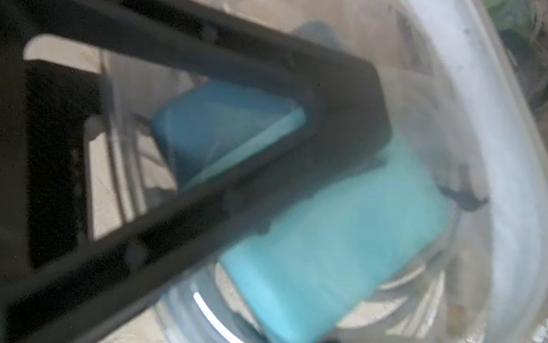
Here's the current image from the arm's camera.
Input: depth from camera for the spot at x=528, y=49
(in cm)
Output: 20.4 centimeters.
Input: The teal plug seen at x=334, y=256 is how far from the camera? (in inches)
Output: 3.0 inches.
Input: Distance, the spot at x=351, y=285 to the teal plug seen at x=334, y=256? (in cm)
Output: 0.5 centimeters.
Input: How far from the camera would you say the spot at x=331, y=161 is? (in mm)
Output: 73 millimeters.
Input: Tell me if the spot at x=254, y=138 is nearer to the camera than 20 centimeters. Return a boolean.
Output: True
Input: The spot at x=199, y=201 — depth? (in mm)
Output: 62 millimeters.
